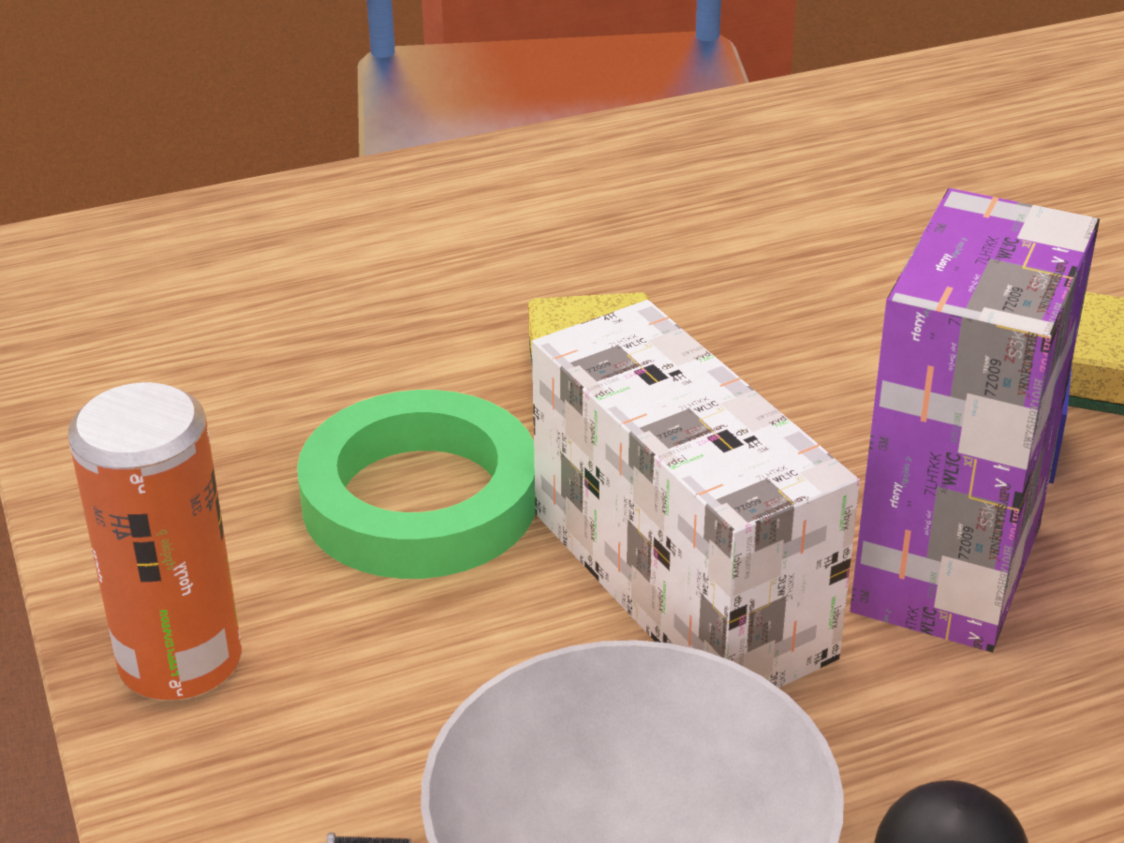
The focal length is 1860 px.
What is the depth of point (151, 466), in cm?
70.8
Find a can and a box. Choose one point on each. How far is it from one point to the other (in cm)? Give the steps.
Can: pixel (157, 539), depth ≈ 72.9 cm
Box: pixel (968, 413), depth ≈ 74.0 cm
Gap across the image ≈ 32.4 cm
Depth gap = 74.0 − 72.9 = 1.1 cm
Distance = √(gap across the image² + depth gap²) = √(32.4² + 1.1²) = 32.4 cm
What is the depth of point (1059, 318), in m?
0.72
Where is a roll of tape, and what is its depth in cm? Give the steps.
Position in the image: (424, 532)
Edges: (299, 486), (534, 481)
Span in pixels = √((534 − 299)² + (486 − 481)²) = 235 px
Physical span ≈ 10.9 cm
Depth = focal length × physical span ÷ span in pixels = 1860 × 10.9 ÷ 235 = 86.3 cm
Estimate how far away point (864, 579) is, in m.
0.81
